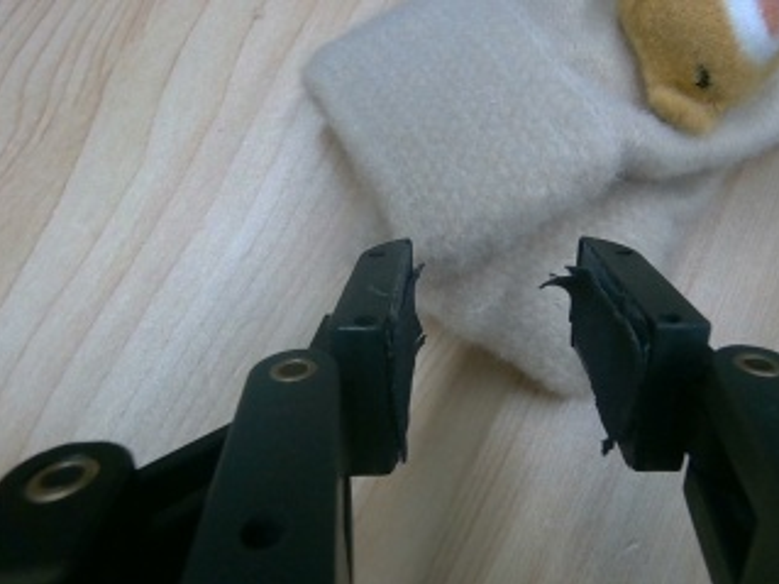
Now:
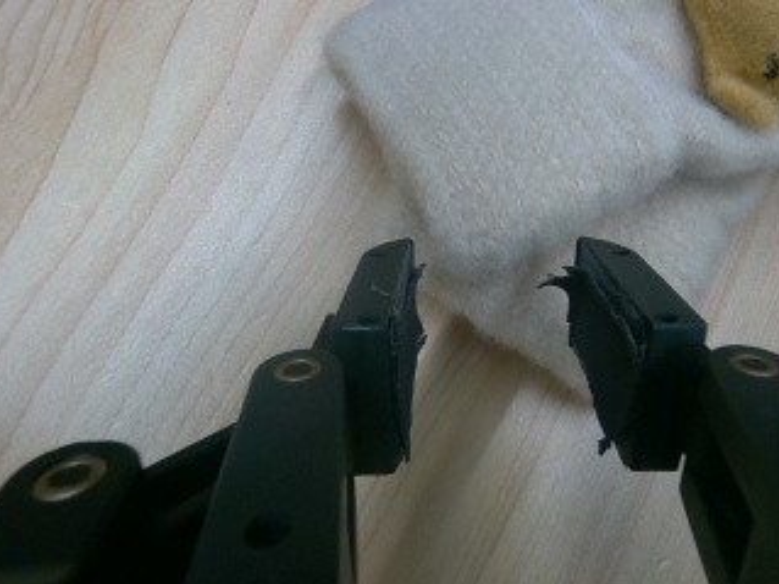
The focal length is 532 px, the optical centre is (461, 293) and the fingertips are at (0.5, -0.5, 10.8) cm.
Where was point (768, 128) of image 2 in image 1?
[704, 132]
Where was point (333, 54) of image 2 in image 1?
[309, 83]
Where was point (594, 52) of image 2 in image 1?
[541, 70]
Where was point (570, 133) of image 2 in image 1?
[518, 144]
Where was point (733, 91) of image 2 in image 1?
[667, 101]
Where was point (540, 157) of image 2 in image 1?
[491, 167]
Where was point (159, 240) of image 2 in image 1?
[159, 257]
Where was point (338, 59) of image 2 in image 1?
[313, 88]
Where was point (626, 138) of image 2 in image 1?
[569, 146]
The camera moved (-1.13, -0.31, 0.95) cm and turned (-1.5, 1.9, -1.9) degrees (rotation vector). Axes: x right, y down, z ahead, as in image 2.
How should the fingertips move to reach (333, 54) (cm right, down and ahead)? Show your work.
Match in image 1: (309, 83)
Lens distortion: small
With the camera's turn undone = (309, 83) rotated by (1.5, -1.9, 1.9) degrees = (295, 59)
Shift in x = 295 - 333 = -38 px
Pixels from centre = 295 - 461 = -166 px
Depth = (focal length × move right - pixels from centre × move ahead) / shift = (532 × (-1.13) - (-166) × 0.95) / (-38) = (-601.16 - (-157.7)) / (-38) = -443.46 / (-38) = 11.7 cm
Right of the camera = (x - centre x) × depth / focal length = (333 - 461) × 11.7 / 532 = -2.8 cm
Down from the camera = (y - centre y) × depth / focal length = (54 - 293) × 11.7 / 532 = -5.3 cm
From the fingertips = (right, down, depth) - fingertips = (-2.8, -5.3, 11.7) - (0.5, -0.5, 10.8) = (-3.3, -4.8, 0.9) cm
Between the fingers? no
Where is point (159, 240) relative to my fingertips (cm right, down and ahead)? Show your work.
Match in image 1: (159, 257)
Lens distortion: small
With the camera's turn undone = (159, 257) rotated by (1.5, -1.9, 1.9) degrees = (136, 232)
Shift in x = 136 - 159 = -23 px
Pixels from centre = 136 - 461 = -325 px
Depth = (focal length × move right - pixels from centre × move ahead) / shift = (532 × (-1.13) - (-325) × 0.95) / (-23) = (-601.16 - (-308.75)) / (-23) = -292.41 / (-23) = 12.7 cm
Right of the camera = (x - centre x) × depth / focal length = (159 - 461) × 12.7 / 532 = -7.2 cm
Down from the camera = (y - centre y) × depth / focal length = (240 - 293) × 12.7 / 532 = -1.3 cm
From the fingertips = (right, down, depth) - fingertips = (-7.2, -1.3, 12.7) - (0.5, -0.5, 10.8) = (-7.7, -0.8, 1.9) cm
Between the fingers? no
